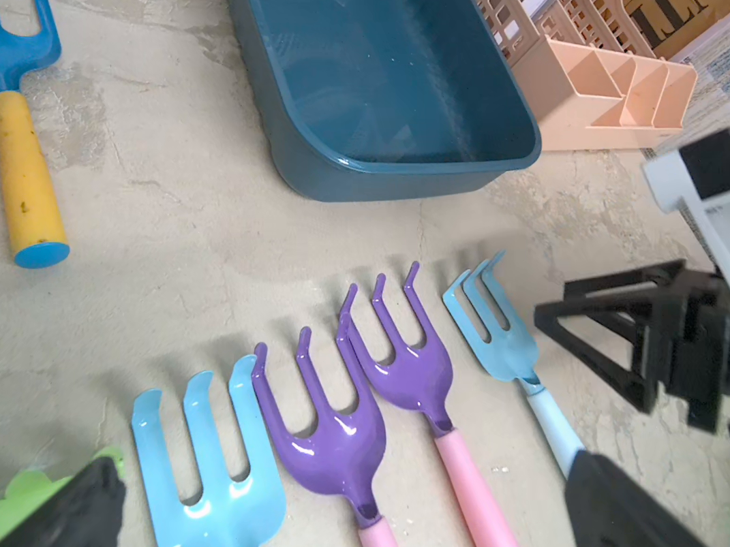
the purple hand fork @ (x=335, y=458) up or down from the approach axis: Down.
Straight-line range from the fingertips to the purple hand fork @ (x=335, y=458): 18.9cm.
